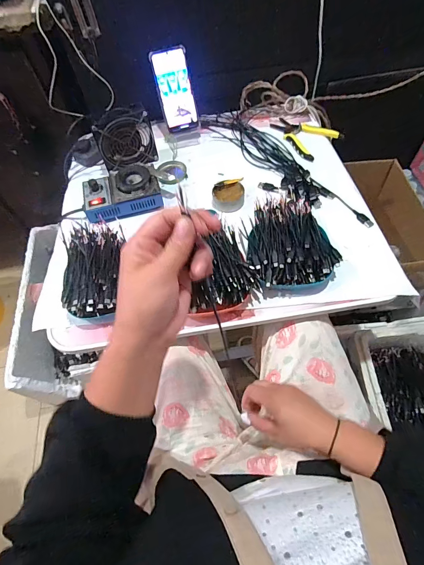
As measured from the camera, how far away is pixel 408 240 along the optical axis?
2.925 ft

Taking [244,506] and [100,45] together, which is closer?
[244,506]

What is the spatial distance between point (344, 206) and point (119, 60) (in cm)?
57.7

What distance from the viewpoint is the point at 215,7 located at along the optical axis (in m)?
0.69

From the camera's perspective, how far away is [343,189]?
25.61 inches

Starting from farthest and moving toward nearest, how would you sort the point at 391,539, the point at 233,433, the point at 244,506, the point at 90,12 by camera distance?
the point at 90,12
the point at 233,433
the point at 244,506
the point at 391,539

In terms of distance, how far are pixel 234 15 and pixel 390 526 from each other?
2.939ft

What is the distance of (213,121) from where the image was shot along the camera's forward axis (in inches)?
30.98

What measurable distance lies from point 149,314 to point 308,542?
212mm

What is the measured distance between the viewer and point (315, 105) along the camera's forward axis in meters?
0.78

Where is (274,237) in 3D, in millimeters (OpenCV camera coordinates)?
(104, -75, 530)

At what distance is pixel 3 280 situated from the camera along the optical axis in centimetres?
120.8

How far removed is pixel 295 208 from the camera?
21.88 inches

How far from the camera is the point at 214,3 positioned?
2.229 feet

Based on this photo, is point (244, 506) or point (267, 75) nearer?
point (244, 506)

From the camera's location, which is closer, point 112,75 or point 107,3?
point 107,3

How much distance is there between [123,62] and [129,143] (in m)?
0.19

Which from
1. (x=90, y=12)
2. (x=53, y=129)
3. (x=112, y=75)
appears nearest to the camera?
(x=90, y=12)

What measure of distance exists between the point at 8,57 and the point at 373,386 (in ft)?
3.32

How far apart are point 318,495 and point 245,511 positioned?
69 mm

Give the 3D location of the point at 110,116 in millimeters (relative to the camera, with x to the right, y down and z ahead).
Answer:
(-204, -334, 643)

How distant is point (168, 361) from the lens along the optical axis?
51.3 cm

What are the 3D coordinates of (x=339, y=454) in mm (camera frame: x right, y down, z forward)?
(153, 205, 382)
